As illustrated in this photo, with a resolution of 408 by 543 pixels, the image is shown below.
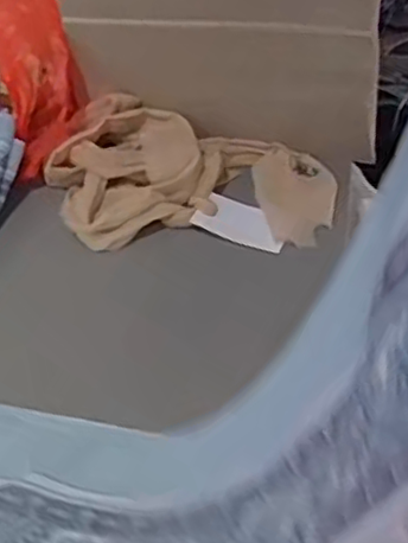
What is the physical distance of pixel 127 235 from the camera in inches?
25.47

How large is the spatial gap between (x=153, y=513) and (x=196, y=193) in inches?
11.77

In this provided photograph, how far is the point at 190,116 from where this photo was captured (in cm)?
71.4

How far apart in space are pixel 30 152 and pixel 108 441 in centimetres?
32.0

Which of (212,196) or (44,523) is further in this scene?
(212,196)

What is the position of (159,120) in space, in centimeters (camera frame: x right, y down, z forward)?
(-4.2, -14.3, 70.8)

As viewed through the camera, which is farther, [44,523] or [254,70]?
[254,70]

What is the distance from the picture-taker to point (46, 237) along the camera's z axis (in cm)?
71.8

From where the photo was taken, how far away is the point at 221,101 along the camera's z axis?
69.5cm

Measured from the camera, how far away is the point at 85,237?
0.647 metres

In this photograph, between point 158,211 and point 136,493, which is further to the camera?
point 158,211

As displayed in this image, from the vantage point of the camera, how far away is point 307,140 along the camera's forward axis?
0.707 meters

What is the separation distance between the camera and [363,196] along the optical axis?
2.537 ft

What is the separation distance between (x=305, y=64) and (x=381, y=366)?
43.4 centimetres

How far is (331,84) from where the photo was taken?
660 mm

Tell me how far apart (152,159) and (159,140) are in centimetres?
2.0

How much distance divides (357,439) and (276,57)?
1.437 feet

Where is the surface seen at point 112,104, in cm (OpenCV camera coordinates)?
(-8.5, -15.5, 69.5)

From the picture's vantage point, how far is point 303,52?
2.114 feet

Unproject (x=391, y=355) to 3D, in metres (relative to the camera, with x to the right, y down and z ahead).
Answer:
(0.065, 0.028, 0.272)

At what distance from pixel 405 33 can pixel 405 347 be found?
140.5 cm
